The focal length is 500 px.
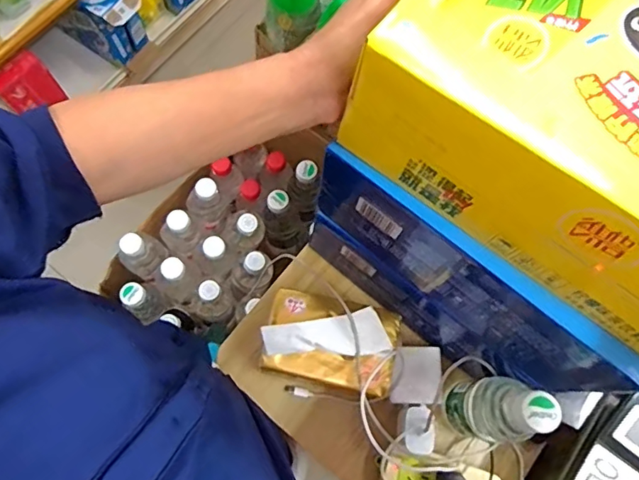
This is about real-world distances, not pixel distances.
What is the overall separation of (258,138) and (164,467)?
213mm

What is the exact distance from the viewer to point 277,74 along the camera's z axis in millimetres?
319

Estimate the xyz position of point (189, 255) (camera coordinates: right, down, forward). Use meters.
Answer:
(-0.210, 0.026, 0.796)

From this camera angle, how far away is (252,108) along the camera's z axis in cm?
32.7

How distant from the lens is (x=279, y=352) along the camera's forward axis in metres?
0.480

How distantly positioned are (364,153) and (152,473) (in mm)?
241

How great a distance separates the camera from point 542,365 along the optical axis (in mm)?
452

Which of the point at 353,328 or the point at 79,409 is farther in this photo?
the point at 353,328

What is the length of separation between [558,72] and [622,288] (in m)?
0.131

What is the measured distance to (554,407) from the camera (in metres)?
0.404

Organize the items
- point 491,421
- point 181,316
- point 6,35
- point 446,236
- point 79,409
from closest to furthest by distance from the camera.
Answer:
1. point 79,409
2. point 446,236
3. point 491,421
4. point 181,316
5. point 6,35

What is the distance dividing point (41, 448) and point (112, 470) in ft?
0.107

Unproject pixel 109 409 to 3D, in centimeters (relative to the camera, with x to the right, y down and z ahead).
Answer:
(-10.2, 8.2, 23.9)

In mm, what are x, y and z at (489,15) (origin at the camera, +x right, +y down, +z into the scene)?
(94, -124, 281)

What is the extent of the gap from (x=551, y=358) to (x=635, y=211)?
0.228m

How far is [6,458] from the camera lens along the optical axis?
0.188 metres

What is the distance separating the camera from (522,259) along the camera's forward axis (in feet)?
1.115

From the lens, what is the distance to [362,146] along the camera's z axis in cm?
35.5

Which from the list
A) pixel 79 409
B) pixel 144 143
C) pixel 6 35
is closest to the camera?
pixel 79 409

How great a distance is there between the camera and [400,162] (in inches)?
13.41

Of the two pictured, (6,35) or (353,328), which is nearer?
(353,328)

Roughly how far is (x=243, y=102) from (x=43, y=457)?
0.740 ft

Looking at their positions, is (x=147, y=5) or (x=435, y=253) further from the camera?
(x=147, y=5)
